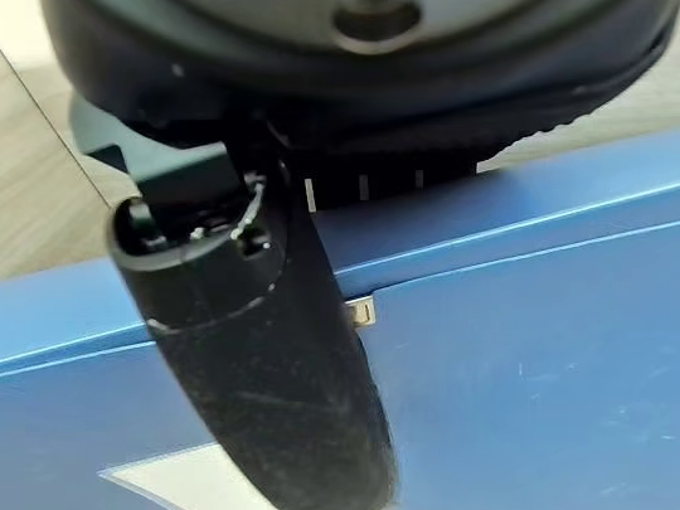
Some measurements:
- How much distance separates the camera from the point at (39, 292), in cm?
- About 10.9 cm
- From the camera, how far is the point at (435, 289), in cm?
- About 8.2 cm
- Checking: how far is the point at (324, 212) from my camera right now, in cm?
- About 8.9 cm
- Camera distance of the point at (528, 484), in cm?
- About 12.2 cm
